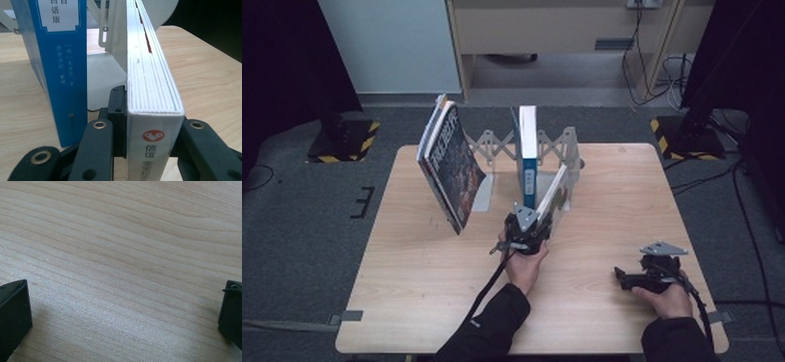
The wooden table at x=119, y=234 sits 121 mm from the camera.
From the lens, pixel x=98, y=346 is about 90 mm away.
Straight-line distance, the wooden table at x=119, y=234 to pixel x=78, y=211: 33 mm.
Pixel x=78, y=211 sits 128 mm from the camera.
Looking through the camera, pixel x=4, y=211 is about 125 mm away.
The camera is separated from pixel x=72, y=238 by 117 mm.
